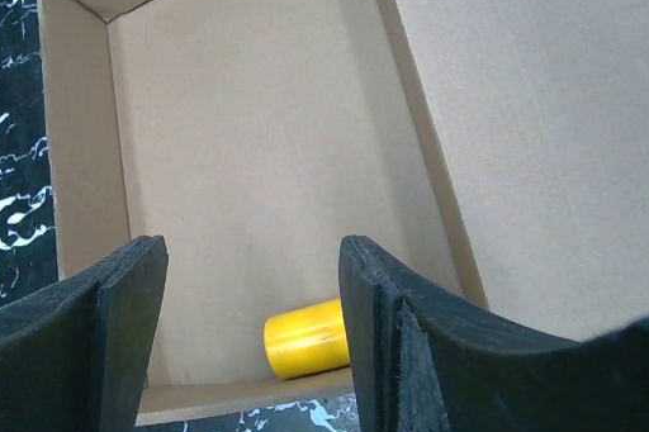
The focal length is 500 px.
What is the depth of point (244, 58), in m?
0.299
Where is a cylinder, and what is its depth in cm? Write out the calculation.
Position in the image: (304, 340)
Opposite edges: (298, 310), (314, 372)
Size in the image = √((314 − 298)² + (372 − 310)²) = 64 px
Real size ≈ 2.8 cm
Distance from the camera = focal length × real size / size in the image = 500 × 2.8 / 64 = 21.9 cm
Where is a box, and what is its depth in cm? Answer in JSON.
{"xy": [228, 114], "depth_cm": 29.6}
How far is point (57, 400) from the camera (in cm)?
8.0
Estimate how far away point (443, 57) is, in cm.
19.8
